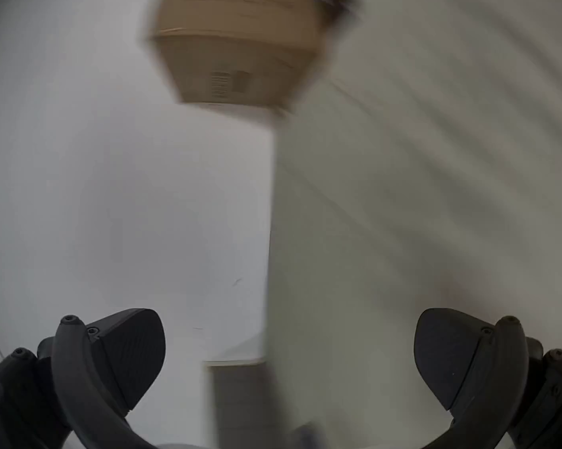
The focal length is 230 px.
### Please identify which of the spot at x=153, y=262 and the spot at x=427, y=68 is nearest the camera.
The spot at x=427, y=68

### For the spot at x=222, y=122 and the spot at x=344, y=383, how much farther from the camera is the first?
559 millimeters

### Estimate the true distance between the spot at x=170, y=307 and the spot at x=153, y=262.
294 millimeters

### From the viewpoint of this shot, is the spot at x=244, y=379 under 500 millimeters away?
No

